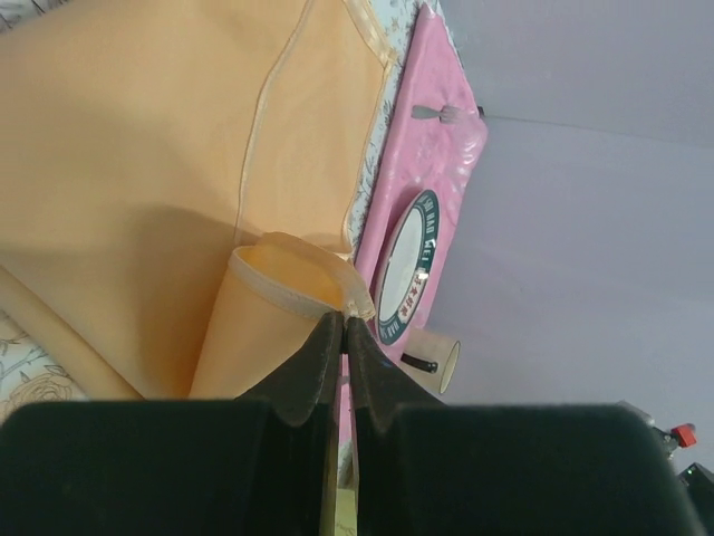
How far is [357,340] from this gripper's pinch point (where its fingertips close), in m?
0.034

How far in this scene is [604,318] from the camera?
739 mm

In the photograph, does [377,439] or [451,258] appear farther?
[451,258]

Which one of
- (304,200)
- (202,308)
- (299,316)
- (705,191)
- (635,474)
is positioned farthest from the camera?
(705,191)

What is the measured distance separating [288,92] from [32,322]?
0.604 feet

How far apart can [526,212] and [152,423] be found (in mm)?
836

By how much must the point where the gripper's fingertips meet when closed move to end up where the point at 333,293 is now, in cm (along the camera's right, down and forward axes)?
(-0.4, -1.0, 1.3)

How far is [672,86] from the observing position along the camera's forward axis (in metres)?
0.533

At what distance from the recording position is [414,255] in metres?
0.606

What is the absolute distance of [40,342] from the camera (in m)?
0.170

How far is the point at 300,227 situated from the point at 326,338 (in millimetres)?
219

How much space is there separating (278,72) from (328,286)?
152mm

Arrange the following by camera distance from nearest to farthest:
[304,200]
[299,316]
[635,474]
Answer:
[635,474] < [299,316] < [304,200]

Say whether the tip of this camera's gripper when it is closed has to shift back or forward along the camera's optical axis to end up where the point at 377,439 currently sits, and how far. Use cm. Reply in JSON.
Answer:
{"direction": "back", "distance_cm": 10.6}

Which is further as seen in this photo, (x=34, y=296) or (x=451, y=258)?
(x=451, y=258)

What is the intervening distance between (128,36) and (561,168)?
76.3 cm

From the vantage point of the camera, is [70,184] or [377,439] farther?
[70,184]

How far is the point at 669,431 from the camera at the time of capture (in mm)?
417

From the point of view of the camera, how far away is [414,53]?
16.25 inches

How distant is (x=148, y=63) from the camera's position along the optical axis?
0.583 feet

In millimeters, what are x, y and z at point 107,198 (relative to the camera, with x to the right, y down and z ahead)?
(-98, -30, 178)

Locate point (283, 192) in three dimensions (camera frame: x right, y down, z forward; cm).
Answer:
(-4.3, -5.3, 29.3)

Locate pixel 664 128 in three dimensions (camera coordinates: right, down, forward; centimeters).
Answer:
(48.3, -21.9, 66.0)

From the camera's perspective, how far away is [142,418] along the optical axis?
0.107 feet

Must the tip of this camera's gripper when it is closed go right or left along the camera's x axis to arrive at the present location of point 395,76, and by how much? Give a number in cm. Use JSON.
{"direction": "right", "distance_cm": 4.5}

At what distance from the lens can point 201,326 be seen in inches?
10.04

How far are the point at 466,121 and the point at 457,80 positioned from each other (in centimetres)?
11.7
